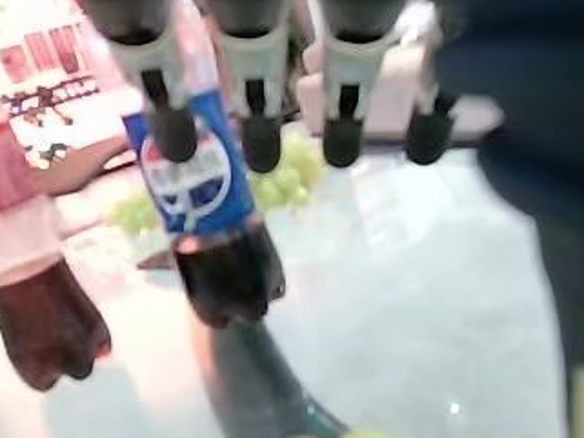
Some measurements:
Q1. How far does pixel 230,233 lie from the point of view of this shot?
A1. Pixel 230,233 is at a depth of 32.8 centimetres.

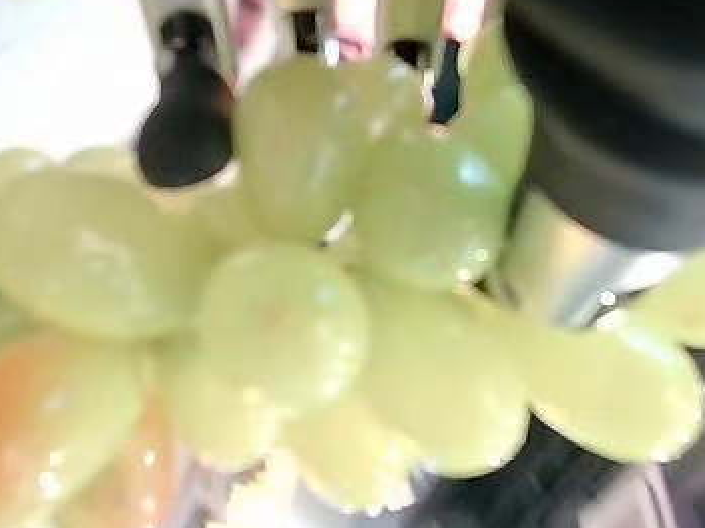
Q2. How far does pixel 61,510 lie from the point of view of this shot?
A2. Pixel 61,510 is at a depth of 11.4 centimetres.

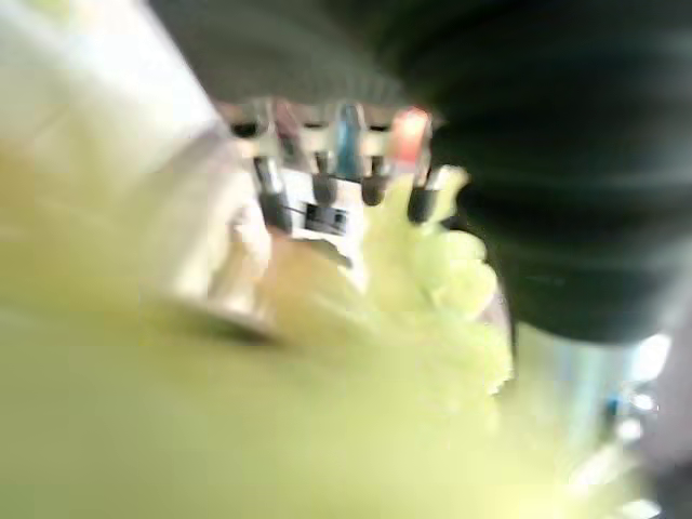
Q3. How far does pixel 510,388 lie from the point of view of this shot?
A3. Pixel 510,388 is at a depth of 8.0 centimetres.

